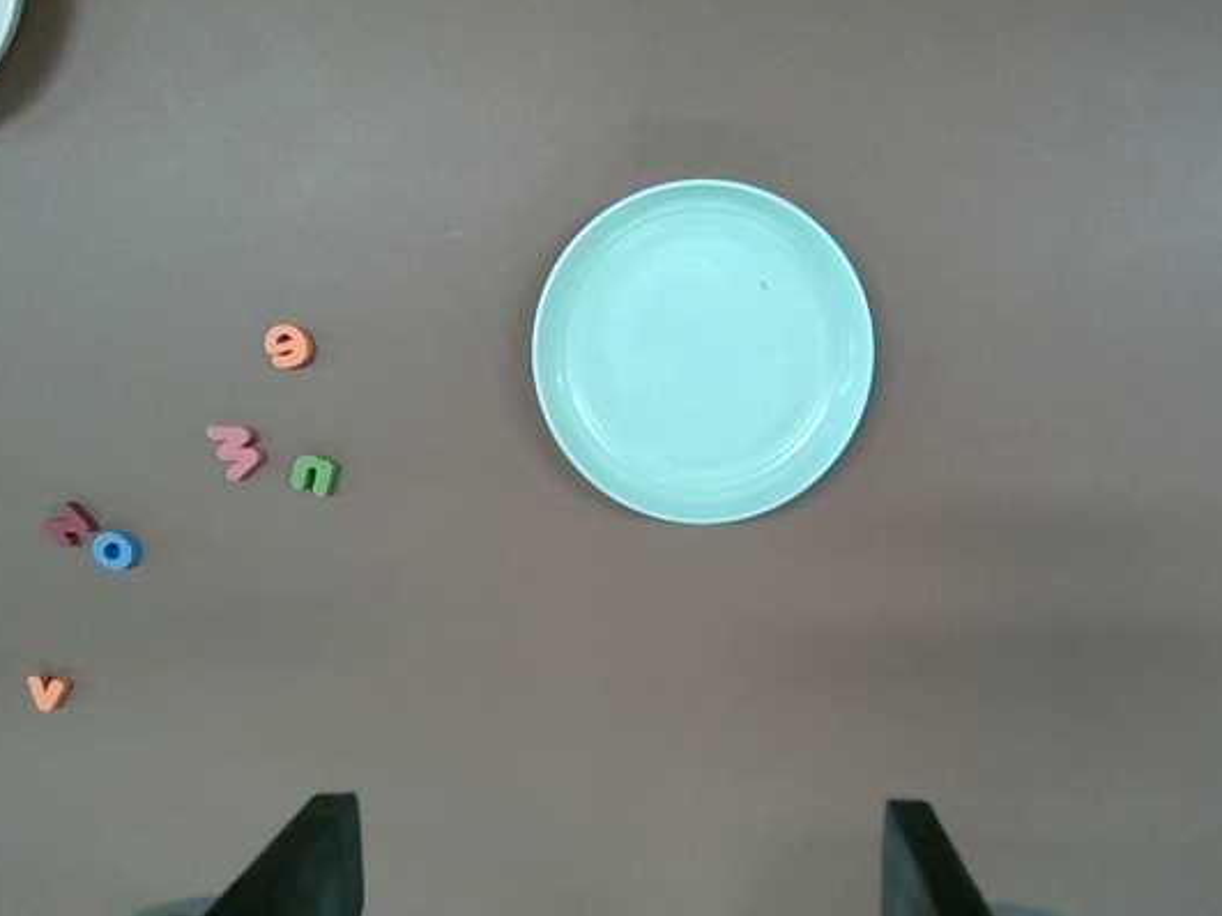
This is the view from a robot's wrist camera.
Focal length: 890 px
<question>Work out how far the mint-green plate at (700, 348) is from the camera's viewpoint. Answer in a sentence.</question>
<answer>From the viewpoint of this photo, the mint-green plate at (700, 348) is 21.2 inches away.</answer>
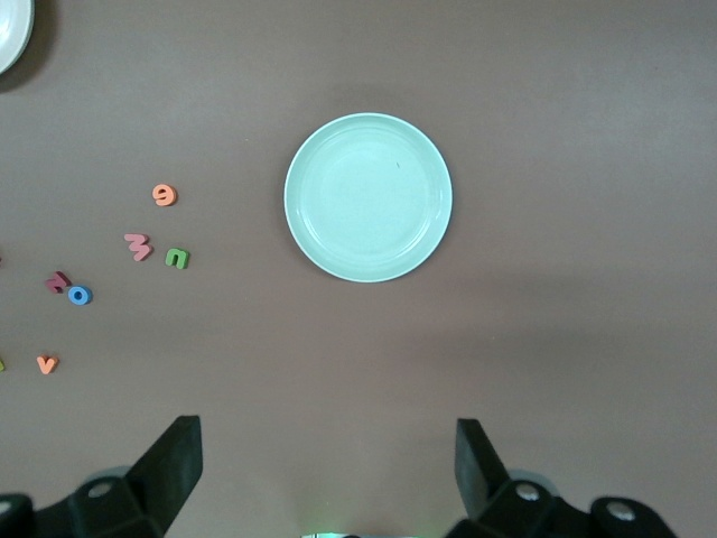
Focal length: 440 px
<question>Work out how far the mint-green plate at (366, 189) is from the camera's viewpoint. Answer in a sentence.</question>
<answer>From the viewpoint of this photo, the mint-green plate at (366, 189) is 20.9 inches away.</answer>
